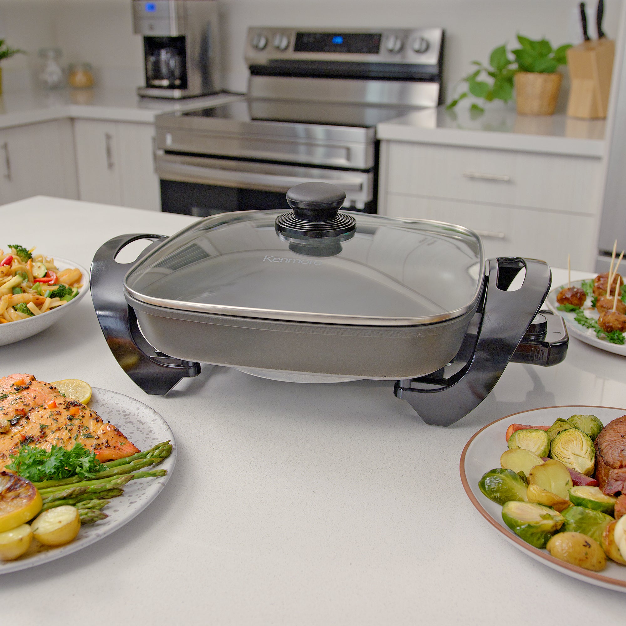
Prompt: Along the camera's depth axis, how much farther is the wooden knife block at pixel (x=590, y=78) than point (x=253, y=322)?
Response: 153.6cm

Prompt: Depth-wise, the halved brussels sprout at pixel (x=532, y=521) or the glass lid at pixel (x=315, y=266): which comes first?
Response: The halved brussels sprout

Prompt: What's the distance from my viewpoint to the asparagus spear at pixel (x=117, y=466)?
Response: 83.4cm

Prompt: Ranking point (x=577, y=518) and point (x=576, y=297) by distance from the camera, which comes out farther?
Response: Point (x=576, y=297)

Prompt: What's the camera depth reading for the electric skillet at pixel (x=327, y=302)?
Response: 85.9cm

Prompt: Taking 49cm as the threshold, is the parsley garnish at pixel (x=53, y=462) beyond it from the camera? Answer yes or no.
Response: Yes

